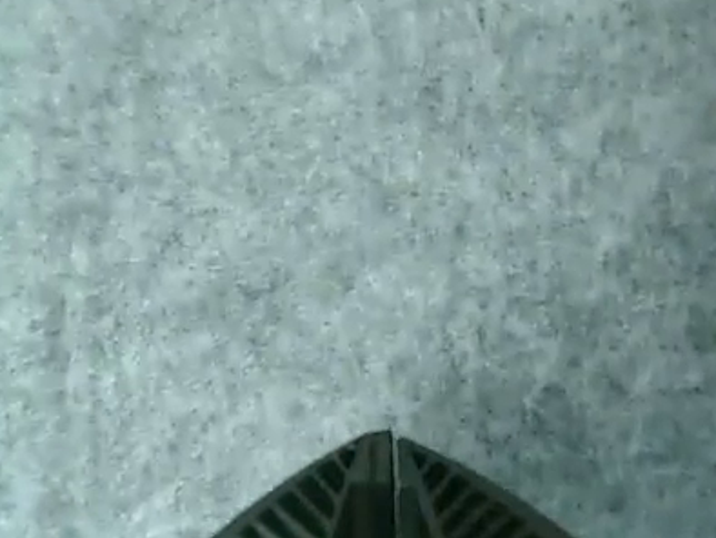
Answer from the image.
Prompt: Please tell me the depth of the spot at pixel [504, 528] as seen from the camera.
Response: Looks like 10.1 cm.

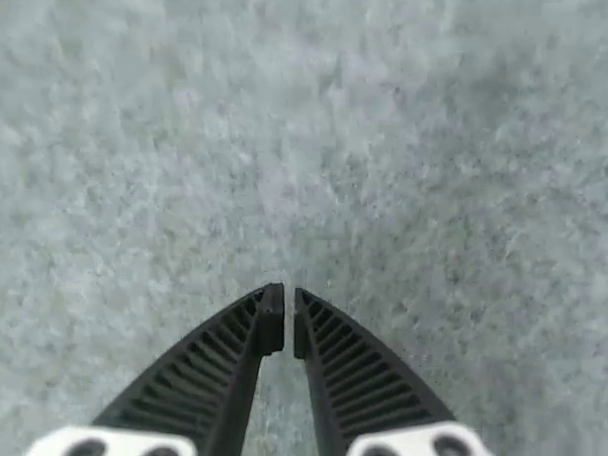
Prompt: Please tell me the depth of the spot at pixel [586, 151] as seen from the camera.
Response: Looks like 15.5 cm.

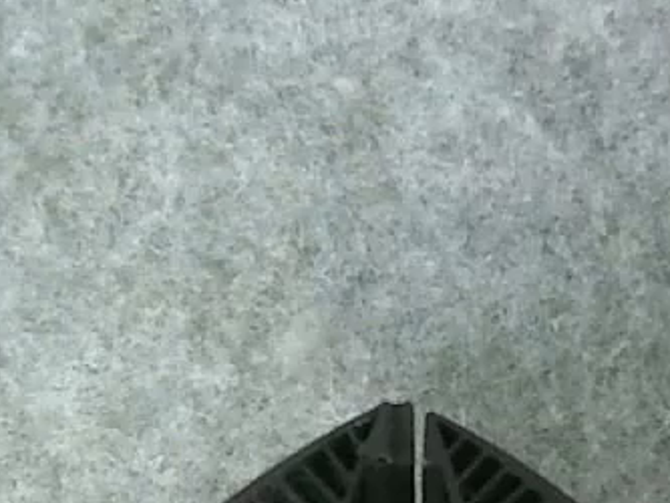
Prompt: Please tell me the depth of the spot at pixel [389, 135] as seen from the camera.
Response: Looks like 14.6 cm.

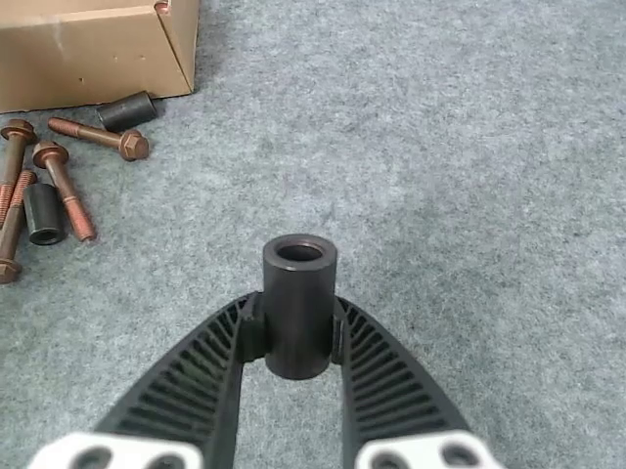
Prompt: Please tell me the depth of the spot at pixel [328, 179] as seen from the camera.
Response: Looks like 27.9 cm.

